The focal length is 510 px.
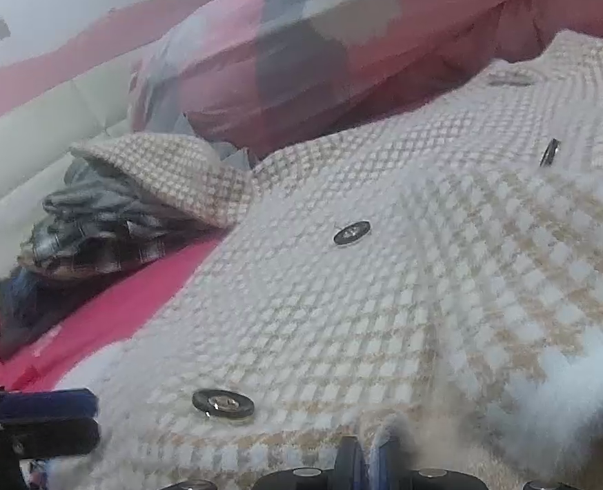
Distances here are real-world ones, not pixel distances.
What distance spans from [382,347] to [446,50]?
1.892ft

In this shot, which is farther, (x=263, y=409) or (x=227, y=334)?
(x=227, y=334)

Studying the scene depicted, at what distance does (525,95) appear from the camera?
43.5 centimetres

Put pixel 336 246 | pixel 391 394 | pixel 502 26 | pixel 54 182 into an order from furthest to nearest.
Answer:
pixel 54 182, pixel 502 26, pixel 336 246, pixel 391 394

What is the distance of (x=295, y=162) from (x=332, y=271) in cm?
26.6

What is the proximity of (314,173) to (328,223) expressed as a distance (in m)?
0.14

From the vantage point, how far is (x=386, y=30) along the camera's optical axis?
0.62 metres

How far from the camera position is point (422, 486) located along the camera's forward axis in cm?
8.9

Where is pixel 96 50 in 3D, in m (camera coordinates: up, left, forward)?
(0.605, 0.631, 1.414)

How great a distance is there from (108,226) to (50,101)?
2.960 feet

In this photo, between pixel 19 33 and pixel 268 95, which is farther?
pixel 19 33

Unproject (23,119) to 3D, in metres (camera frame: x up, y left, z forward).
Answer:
(0.358, 0.745, 1.218)

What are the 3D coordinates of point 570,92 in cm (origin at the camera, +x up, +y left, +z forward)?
(14.1, -22.5, 39.3)

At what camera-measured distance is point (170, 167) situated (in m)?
0.60

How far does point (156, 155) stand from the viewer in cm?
60.9

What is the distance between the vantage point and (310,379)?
20.6 cm

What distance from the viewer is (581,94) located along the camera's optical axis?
381mm

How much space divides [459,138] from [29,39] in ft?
4.47

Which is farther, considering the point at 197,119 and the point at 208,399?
the point at 197,119

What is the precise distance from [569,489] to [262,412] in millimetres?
140

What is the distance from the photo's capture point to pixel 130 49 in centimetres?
149.0

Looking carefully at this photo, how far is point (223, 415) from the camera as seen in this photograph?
203 mm

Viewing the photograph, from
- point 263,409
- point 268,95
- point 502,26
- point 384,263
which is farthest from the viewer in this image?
point 268,95
